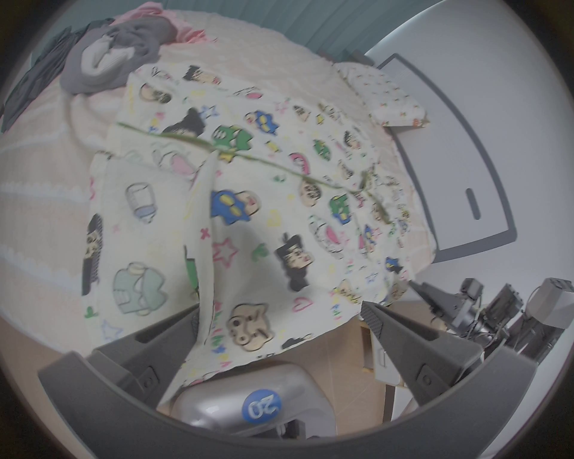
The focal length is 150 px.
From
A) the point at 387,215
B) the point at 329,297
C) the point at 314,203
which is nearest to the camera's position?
the point at 329,297

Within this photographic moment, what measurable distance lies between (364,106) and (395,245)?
0.768m

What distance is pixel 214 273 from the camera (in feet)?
0.380

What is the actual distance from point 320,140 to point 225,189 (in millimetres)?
218

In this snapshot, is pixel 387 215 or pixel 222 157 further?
pixel 387 215

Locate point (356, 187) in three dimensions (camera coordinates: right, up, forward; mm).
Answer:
(136, 82, 279)

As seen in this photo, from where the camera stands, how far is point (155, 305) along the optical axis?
0.087 meters

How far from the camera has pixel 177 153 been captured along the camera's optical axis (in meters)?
0.128

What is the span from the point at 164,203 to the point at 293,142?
0.198m

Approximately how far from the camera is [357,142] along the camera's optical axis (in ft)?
1.120

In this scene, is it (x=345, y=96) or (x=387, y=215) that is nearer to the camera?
(x=387, y=215)

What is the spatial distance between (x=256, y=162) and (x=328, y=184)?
0.119 m

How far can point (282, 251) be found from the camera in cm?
15.8

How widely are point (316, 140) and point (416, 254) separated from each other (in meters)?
0.496

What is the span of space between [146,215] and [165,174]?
42 millimetres

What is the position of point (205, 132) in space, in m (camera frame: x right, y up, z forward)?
(-0.087, 0.105, 0.139)

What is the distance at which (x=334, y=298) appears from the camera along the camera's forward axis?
6.84 inches

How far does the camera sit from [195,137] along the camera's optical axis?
0.132 meters

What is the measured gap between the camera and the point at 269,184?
168 mm

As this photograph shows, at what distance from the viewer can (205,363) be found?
10.0 centimetres

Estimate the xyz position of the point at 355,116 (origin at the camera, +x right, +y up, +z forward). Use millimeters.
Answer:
(256, 412, 462)

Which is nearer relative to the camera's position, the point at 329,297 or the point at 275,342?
the point at 275,342

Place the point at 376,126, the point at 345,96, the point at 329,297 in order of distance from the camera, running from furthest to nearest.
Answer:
1. the point at 376,126
2. the point at 345,96
3. the point at 329,297
